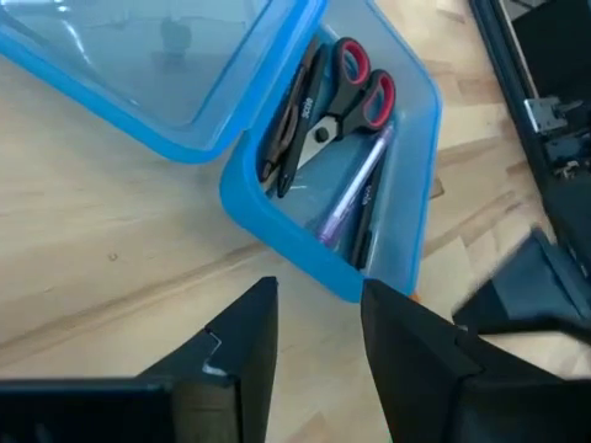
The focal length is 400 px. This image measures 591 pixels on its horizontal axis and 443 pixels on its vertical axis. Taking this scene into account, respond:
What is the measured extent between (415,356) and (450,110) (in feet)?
1.495

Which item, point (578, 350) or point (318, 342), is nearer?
point (318, 342)

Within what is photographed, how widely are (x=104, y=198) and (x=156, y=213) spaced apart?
0.026 m

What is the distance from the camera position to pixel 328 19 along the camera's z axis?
0.326 meters

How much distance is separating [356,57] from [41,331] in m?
0.297

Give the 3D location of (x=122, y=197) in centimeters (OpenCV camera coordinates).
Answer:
(-8.1, -1.1, 18.5)

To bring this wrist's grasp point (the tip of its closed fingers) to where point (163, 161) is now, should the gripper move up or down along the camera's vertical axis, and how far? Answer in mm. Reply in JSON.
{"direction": "up", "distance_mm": 51}

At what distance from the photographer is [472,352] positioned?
66mm

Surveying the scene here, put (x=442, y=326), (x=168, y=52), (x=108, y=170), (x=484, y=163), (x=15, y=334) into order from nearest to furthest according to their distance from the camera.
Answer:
1. (x=442, y=326)
2. (x=15, y=334)
3. (x=108, y=170)
4. (x=168, y=52)
5. (x=484, y=163)

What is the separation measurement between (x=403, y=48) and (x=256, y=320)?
32.2 cm

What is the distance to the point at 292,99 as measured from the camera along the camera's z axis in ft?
0.886

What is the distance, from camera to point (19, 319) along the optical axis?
0.145 metres

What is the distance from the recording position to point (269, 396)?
0.088 meters

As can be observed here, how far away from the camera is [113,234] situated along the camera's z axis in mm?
177

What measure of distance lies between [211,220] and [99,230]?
0.059 m

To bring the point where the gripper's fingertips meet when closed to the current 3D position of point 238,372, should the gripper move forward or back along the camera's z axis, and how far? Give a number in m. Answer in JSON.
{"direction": "back", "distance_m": 0.051}

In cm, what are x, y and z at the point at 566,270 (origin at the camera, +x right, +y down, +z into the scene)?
(14.7, 2.6, 21.8)

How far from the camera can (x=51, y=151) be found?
168 mm

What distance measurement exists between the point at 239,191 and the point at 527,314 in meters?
0.181

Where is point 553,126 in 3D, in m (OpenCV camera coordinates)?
(0.362, -0.134, 0.566)

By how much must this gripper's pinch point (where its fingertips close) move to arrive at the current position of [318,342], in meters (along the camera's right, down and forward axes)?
(0.007, 0.055, 0.136)

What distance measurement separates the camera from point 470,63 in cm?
54.0

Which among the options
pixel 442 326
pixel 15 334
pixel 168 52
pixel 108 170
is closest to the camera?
pixel 442 326

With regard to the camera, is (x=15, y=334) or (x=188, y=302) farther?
(x=188, y=302)

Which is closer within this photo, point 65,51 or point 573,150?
point 65,51

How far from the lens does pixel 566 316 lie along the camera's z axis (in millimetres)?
220

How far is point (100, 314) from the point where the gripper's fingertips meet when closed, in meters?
0.107
